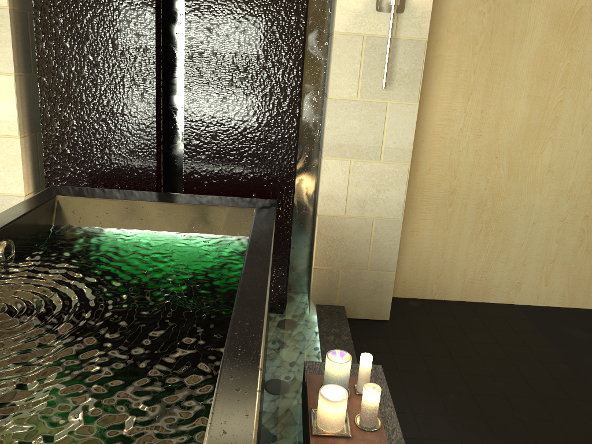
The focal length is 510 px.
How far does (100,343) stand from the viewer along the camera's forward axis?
1.38 meters

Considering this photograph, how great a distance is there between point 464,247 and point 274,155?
136 centimetres

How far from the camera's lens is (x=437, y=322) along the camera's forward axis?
2.98 meters

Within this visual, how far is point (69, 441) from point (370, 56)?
2113 mm

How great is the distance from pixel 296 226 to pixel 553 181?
5.13ft

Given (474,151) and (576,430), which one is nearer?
(576,430)

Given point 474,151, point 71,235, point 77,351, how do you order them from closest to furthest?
point 77,351
point 71,235
point 474,151

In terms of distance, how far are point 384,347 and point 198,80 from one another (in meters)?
1.67

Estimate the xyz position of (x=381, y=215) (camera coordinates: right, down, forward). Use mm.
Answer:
(464, 9, 2770)

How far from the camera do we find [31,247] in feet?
6.50

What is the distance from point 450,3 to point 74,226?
223 cm

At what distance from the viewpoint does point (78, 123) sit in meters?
2.62

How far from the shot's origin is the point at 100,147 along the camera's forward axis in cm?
266

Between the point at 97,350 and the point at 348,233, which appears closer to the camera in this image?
the point at 97,350

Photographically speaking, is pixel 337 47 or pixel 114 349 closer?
pixel 114 349

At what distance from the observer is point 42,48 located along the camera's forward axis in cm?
252

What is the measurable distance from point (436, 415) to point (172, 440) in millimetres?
1460

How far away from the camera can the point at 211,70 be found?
2556mm

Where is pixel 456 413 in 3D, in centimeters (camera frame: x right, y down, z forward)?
(69, 85, 220)

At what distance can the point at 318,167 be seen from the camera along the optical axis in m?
2.94

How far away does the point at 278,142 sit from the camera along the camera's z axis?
8.74 ft

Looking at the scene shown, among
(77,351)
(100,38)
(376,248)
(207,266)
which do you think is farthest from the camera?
(376,248)

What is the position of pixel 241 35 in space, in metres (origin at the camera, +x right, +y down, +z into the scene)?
(-0.27, -0.87, 2.51)
